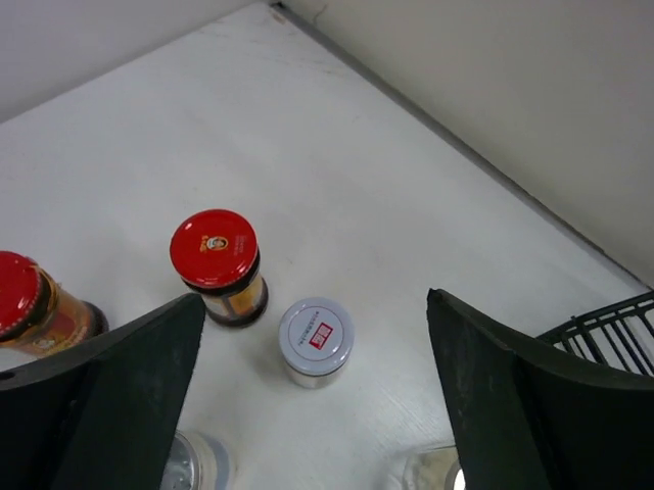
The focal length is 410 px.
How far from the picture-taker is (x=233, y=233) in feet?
1.028

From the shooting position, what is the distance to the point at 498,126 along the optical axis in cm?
50.3

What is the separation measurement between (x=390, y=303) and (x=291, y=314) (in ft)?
0.478

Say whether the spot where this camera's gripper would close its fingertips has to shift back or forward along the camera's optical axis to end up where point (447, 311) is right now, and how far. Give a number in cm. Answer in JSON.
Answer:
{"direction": "back", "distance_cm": 2.5}

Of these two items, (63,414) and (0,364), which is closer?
(63,414)

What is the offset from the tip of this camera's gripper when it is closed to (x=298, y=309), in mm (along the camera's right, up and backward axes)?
(-19, -30, -176)

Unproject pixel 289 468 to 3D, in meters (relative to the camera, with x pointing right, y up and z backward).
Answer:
(-0.035, -0.195, -0.356)

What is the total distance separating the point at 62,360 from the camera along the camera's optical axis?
86mm

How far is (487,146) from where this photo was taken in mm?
533

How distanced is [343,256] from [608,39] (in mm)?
324

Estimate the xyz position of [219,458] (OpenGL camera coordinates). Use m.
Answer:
(-0.093, -0.178, -0.338)

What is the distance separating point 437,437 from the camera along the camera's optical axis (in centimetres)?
37.4

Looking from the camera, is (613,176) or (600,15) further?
(613,176)

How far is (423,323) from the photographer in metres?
0.424

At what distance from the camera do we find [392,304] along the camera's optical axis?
0.432 m

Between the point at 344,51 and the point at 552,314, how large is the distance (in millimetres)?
471

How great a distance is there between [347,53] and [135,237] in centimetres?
41.3

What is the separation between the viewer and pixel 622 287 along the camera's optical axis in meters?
0.458

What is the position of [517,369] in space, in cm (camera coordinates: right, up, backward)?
(3.7, -2.4, -7.9)

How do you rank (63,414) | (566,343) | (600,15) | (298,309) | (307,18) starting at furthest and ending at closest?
1. (307,18)
2. (566,343)
3. (600,15)
4. (298,309)
5. (63,414)

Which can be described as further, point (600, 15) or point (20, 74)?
point (20, 74)

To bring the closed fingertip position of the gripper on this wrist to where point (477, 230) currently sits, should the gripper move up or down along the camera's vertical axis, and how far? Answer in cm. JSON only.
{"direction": "up", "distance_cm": 4.0}

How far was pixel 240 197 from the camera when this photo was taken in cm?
48.3

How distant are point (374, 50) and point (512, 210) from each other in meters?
0.301

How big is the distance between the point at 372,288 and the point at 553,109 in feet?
0.920

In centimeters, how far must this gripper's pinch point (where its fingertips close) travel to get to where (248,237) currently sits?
17.5

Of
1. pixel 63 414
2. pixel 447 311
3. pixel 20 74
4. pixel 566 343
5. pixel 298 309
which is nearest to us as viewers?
pixel 63 414
